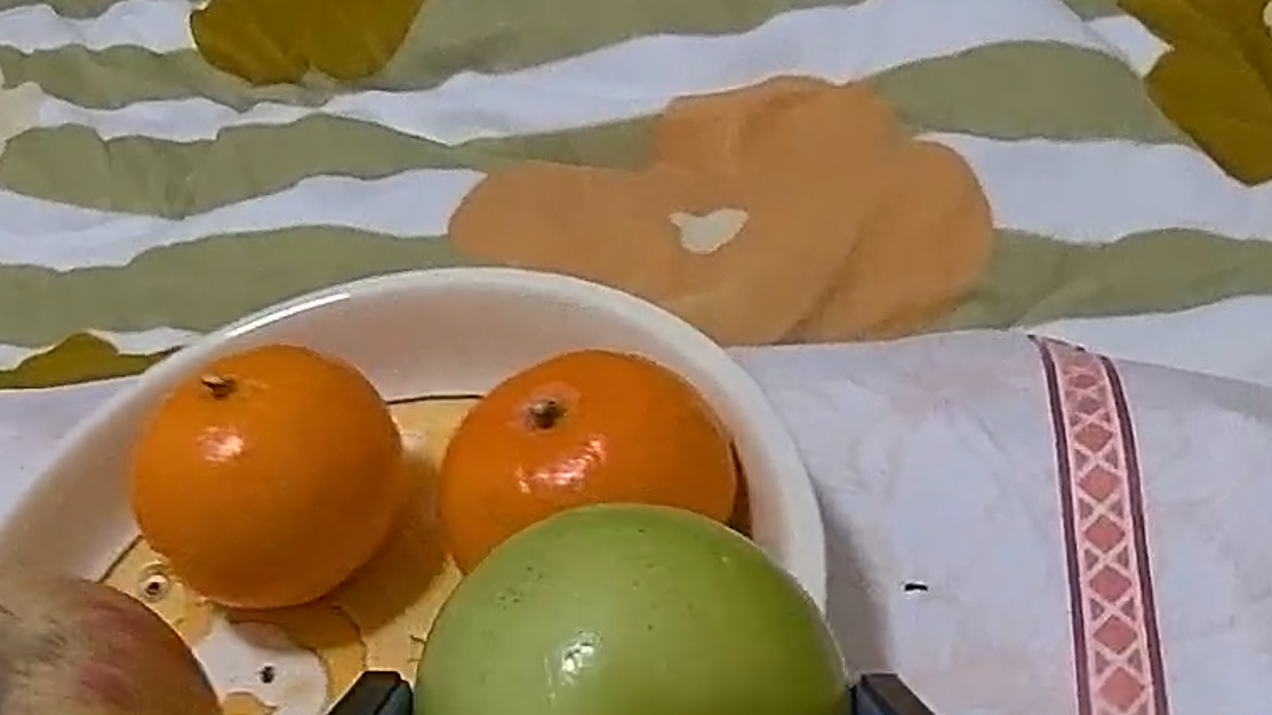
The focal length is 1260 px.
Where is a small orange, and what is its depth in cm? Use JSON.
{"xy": [270, 470], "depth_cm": 25.1}
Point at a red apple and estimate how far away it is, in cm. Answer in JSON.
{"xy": [46, 683], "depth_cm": 17.3}
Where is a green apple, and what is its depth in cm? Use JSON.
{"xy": [635, 705], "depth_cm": 11.9}
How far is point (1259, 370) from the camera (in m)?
0.47
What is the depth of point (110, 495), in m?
0.30
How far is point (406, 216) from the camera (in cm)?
69.8
